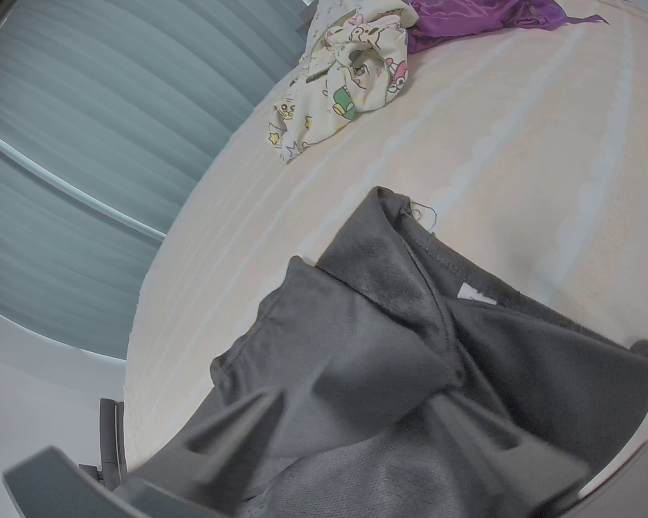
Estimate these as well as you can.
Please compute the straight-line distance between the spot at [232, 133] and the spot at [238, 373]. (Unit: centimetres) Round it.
152 cm
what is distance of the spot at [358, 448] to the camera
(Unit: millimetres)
84 mm
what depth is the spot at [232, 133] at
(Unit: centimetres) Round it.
126 cm
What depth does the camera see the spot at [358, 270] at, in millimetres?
127 mm
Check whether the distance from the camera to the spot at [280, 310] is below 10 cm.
no
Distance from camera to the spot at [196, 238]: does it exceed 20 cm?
yes
